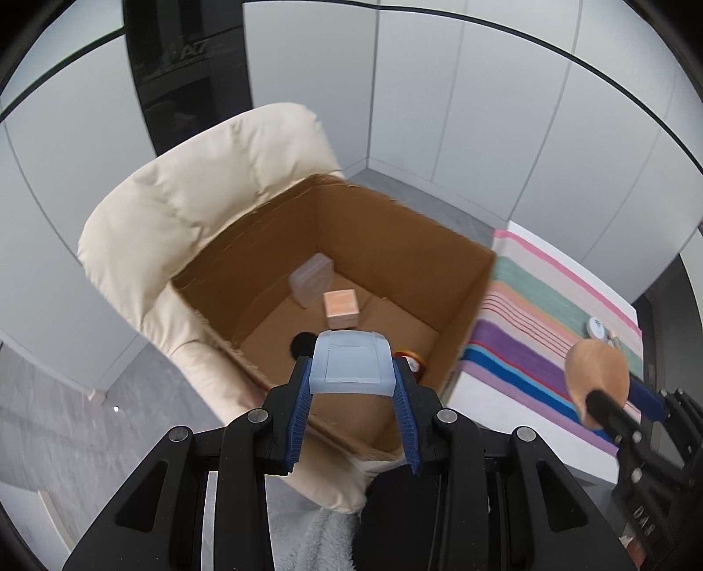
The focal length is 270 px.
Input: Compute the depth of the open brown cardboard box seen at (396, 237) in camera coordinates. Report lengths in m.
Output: Maybe 0.393 m.
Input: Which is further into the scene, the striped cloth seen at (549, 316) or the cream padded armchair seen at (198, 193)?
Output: The striped cloth sits farther back.
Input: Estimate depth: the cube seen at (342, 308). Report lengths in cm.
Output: It's about 44.3 cm away.
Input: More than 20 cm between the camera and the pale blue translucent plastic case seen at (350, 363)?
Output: no
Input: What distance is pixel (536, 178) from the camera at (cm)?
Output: Roughly 93.9 cm from the viewpoint.
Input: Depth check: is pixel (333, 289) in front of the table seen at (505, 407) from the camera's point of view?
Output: no
